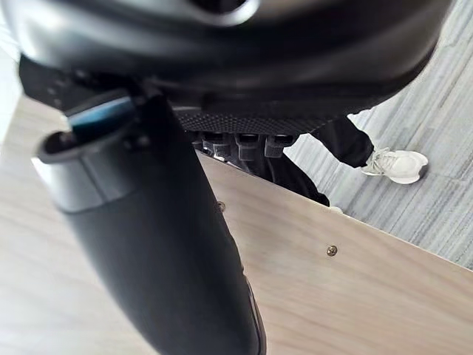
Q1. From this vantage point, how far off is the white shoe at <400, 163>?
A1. About 87.2 cm from the camera.

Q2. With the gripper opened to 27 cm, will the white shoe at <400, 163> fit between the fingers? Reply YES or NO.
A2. YES.

